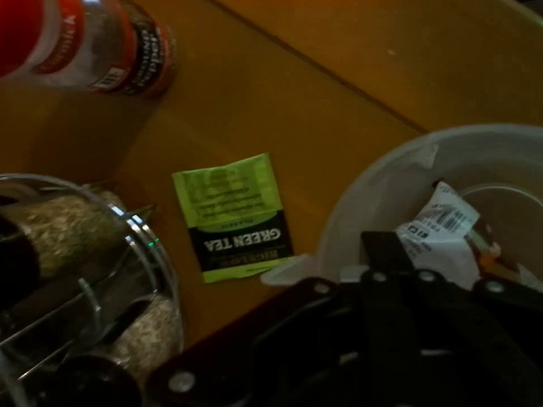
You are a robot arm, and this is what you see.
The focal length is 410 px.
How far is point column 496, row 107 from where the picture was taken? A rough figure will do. Somewhere near 23 cm.
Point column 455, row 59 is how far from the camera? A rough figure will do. Looks like 23 cm.
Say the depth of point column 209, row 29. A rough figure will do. 26 cm, roughly.
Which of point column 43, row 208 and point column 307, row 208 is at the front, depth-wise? Should be point column 43, row 208.
